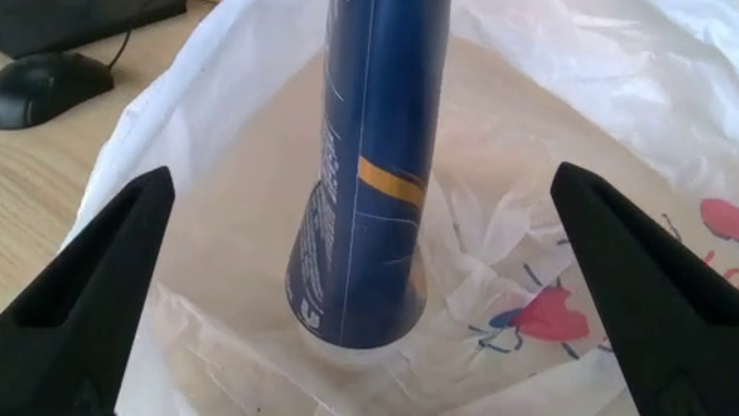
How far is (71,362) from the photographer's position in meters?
0.07

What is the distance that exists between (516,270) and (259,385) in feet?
0.43

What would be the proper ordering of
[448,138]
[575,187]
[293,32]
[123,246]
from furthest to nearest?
[448,138] → [293,32] → [575,187] → [123,246]

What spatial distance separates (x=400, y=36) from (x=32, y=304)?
0.246 ft

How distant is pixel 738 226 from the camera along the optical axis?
8.22 inches

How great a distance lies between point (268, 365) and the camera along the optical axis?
18.2 cm

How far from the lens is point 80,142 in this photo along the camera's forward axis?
1.001ft

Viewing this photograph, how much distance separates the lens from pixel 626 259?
9.2cm

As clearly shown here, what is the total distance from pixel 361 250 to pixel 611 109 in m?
0.13

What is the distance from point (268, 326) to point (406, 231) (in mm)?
102

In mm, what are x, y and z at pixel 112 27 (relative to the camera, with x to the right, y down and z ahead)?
(-230, -161, 417)

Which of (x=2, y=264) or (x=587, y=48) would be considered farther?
(x=2, y=264)

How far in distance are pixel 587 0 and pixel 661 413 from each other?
153mm

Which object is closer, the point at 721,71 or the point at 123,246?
the point at 123,246

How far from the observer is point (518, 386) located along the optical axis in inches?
7.75

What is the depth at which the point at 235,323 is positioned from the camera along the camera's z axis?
7.99 inches

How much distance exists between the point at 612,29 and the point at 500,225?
108 mm

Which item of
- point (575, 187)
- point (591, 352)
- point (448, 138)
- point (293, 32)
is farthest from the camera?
point (448, 138)

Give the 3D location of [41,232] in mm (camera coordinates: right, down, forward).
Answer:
(-180, 14, 252)

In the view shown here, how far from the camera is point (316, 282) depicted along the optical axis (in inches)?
5.92

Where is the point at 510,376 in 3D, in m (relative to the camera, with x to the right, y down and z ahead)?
(0.055, 0.067, 0.200)

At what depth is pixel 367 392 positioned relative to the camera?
7.11 inches

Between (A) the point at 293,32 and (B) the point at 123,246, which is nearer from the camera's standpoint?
(B) the point at 123,246
